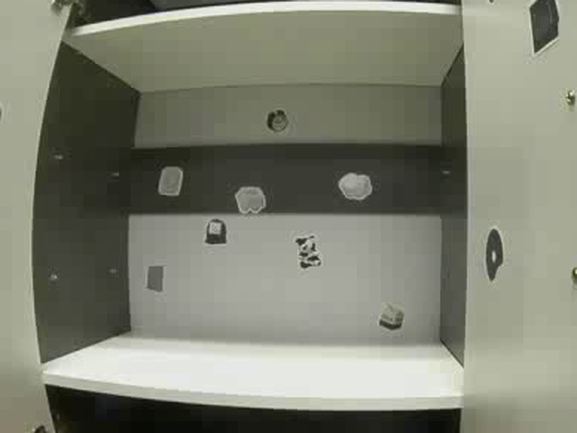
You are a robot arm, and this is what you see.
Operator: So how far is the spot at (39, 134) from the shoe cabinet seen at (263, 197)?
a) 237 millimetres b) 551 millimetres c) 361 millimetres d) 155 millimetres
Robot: c
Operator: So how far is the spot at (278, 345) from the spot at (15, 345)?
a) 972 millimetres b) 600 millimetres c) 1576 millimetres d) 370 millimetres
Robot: d
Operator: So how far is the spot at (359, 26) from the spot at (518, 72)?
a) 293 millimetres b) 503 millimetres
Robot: a
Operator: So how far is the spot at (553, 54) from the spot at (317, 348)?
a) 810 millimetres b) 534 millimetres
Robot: b
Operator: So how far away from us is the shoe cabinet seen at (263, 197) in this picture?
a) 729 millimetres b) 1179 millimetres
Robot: a
